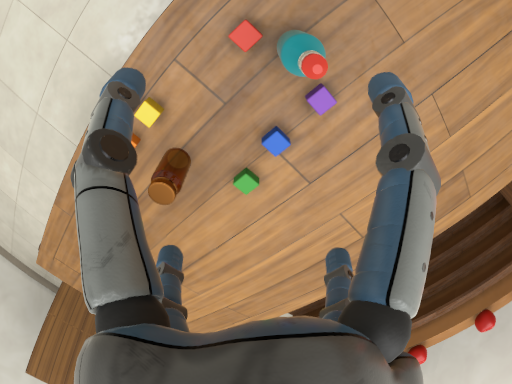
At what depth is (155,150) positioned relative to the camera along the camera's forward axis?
58.7 cm

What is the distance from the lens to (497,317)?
1541 millimetres

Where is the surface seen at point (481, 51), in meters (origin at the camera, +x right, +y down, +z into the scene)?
(0.524, -0.326, 0.395)

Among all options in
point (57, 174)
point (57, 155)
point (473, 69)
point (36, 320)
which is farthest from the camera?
point (36, 320)

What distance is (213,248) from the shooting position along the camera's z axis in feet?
2.62

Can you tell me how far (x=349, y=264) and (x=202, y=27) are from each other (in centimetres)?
47.2

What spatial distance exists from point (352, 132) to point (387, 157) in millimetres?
536

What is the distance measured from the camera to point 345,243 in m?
0.78

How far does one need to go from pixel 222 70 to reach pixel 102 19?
1.16 m

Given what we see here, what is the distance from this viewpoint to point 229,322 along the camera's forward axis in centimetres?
114.0

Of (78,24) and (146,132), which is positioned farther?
(78,24)

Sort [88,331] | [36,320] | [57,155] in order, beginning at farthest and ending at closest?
[36,320] → [88,331] → [57,155]

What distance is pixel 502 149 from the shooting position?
0.55 metres

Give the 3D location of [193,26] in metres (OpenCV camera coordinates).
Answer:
(-0.117, -0.309, 0.420)

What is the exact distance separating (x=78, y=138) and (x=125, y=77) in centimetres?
183.3

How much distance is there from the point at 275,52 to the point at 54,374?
9.373 feet

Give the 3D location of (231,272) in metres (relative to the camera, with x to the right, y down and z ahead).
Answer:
(-0.084, 0.275, 0.875)

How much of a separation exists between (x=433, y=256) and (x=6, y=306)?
15.359 feet

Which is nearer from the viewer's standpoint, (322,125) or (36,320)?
(322,125)

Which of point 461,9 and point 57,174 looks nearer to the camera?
point 461,9

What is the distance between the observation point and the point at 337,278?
131mm

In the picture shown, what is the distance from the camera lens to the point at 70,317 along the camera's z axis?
196.8 cm

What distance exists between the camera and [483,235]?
4.669ft
